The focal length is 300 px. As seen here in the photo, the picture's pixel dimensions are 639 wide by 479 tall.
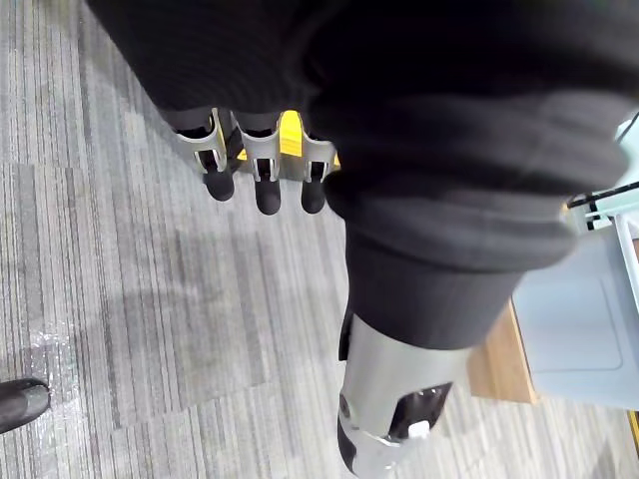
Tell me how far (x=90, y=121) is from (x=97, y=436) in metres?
0.541

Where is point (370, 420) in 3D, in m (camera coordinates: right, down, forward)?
(0.012, 0.047, 0.083)

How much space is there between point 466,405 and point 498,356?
0.223 m

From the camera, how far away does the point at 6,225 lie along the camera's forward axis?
46.7cm

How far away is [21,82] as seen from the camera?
50.6 cm

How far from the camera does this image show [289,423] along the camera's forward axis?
2.096 ft

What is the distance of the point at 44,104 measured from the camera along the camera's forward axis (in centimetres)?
51.7

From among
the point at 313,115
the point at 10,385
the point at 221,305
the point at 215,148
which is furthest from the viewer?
the point at 221,305

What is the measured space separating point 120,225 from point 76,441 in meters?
0.350

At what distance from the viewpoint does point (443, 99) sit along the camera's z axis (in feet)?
0.155

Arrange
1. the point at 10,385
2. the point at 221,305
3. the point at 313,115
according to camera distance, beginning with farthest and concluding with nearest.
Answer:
the point at 221,305
the point at 10,385
the point at 313,115

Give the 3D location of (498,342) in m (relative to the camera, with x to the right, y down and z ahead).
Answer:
(0.634, 0.339, 1.107)

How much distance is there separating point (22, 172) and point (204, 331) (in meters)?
0.398

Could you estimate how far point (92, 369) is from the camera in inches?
19.11

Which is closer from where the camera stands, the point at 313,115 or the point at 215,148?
the point at 313,115

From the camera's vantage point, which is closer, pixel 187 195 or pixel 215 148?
pixel 215 148

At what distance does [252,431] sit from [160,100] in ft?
2.134

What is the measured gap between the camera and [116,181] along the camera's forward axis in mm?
556

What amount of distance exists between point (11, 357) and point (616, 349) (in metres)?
1.346

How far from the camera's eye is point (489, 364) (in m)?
1.134

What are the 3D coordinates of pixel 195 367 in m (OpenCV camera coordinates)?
(-0.244, 0.218, 0.562)

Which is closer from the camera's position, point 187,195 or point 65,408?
point 65,408

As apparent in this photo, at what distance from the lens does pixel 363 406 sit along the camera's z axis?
8.3cm
